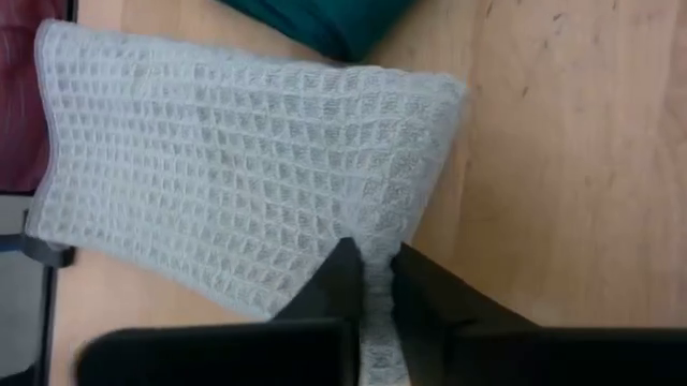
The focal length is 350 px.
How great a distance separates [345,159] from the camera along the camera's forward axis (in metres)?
0.110

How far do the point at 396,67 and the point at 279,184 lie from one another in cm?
5.9

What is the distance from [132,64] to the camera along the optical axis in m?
0.156

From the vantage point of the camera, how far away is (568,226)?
97 millimetres

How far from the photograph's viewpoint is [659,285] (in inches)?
3.46

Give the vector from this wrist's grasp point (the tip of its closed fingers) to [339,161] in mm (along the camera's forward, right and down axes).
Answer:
(3, -12, -30)

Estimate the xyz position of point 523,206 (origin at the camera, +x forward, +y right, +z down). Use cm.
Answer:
(10.2, 5.3, 0.3)

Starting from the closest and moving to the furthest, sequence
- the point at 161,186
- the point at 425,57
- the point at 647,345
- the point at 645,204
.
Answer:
the point at 647,345 < the point at 645,204 < the point at 425,57 < the point at 161,186

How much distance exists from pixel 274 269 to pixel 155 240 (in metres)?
0.070

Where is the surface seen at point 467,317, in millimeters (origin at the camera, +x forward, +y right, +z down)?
(61, 22, 21)

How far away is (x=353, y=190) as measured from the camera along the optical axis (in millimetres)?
107

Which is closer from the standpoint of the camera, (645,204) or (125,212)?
(645,204)

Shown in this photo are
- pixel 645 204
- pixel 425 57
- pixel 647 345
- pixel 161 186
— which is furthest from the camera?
pixel 161 186

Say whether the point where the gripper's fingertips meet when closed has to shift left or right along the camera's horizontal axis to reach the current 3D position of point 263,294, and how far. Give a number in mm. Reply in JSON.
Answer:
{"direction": "left", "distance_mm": 41}

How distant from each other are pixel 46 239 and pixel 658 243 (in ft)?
0.868

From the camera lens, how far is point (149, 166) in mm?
161

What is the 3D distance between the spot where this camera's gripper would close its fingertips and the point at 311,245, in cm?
2.6

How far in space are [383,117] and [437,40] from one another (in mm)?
37

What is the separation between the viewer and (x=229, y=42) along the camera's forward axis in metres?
0.155

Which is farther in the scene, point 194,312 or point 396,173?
point 194,312

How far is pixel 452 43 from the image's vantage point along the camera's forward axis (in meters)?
0.112

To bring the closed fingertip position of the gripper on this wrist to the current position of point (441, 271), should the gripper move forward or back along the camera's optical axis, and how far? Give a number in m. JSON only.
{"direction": "back", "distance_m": 0.028}

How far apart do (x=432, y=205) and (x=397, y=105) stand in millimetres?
35

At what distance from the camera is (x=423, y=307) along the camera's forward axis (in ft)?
0.241

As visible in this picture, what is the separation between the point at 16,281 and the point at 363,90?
0.823 feet

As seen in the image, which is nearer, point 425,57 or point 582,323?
point 582,323

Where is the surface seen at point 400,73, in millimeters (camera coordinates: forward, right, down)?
(101, 16, -36)
